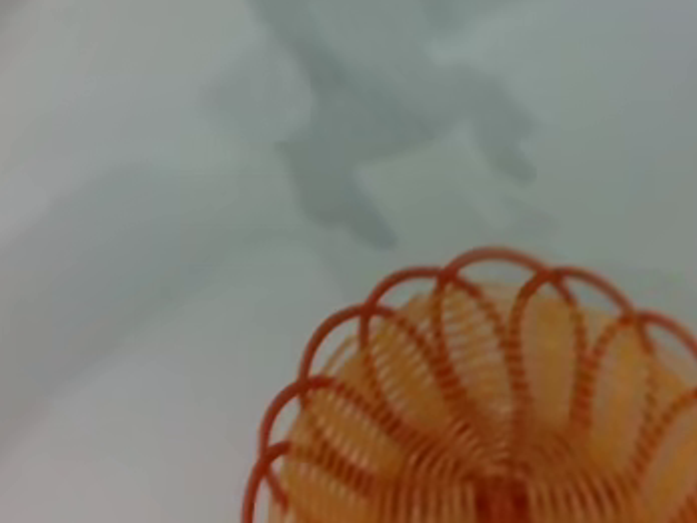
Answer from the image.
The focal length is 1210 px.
Between the yellow basket at (531, 517) and point (237, 307), the object deeper in the scene is point (237, 307).
In camera coordinates, point (129, 25) has a depth of 55.8cm.
The distance from the camera to point (601, 439) is 34.1cm.
